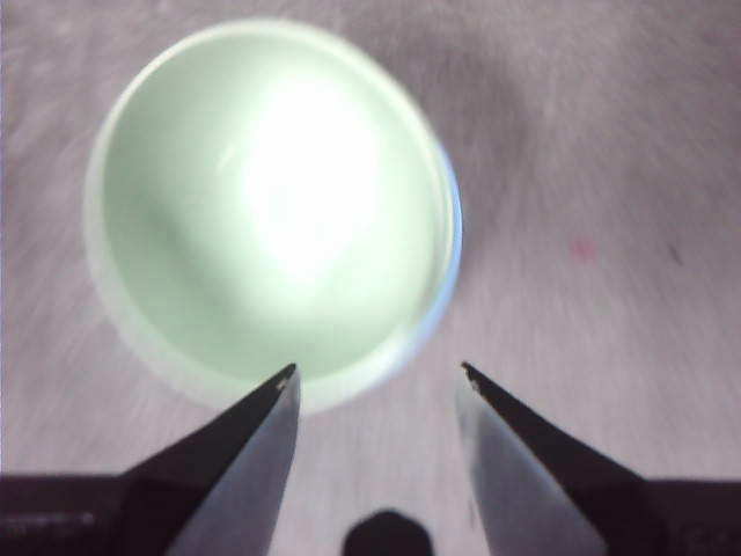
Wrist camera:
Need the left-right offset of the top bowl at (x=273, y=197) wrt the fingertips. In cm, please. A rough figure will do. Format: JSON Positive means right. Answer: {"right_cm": -5}
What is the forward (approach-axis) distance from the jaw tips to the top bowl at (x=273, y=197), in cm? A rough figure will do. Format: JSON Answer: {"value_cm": 13}
